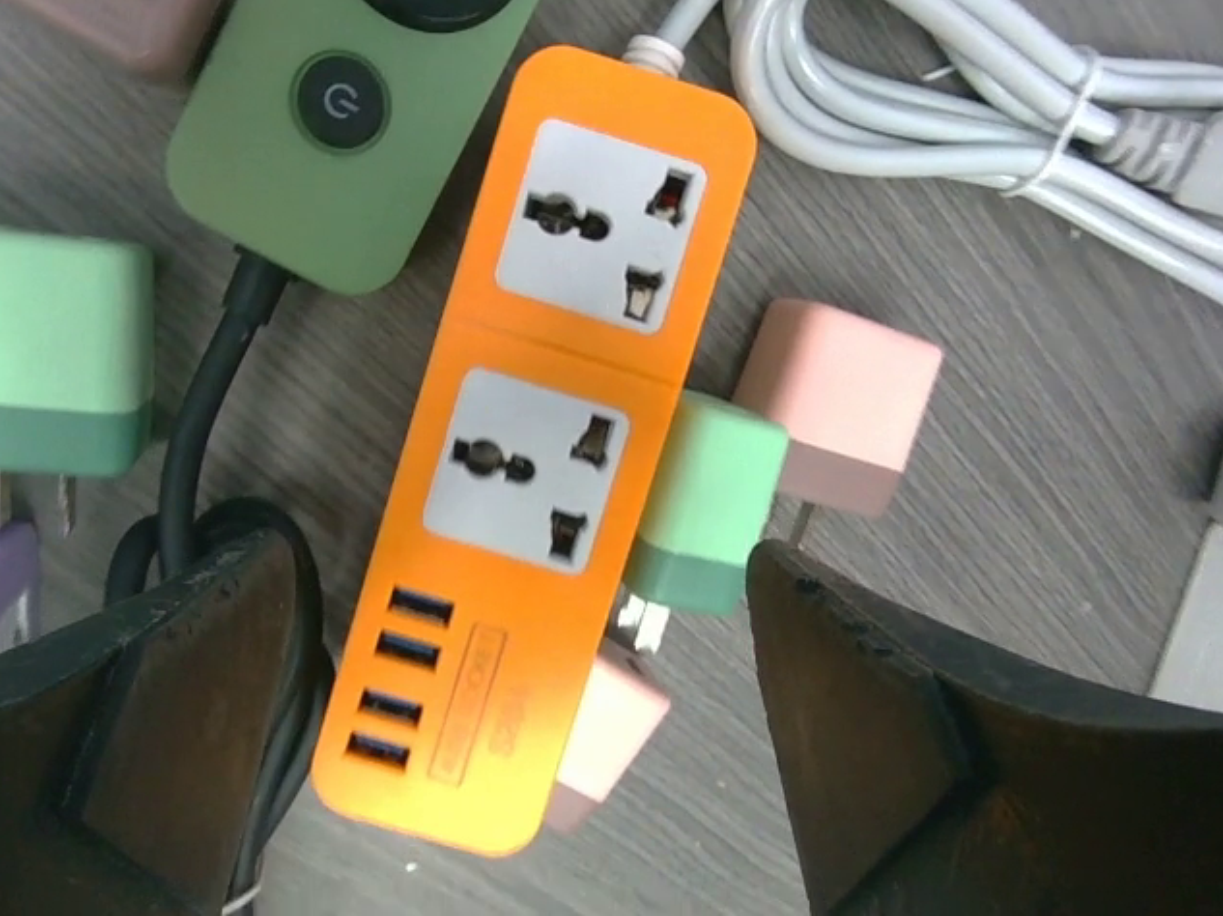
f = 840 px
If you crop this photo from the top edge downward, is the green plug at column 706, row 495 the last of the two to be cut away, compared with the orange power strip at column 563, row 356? Yes
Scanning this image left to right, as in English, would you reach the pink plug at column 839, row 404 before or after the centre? After
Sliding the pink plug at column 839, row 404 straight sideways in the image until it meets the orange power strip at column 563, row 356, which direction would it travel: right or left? Left
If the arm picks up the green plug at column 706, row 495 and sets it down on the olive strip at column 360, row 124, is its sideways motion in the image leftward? Yes
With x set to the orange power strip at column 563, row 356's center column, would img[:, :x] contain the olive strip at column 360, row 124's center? Yes
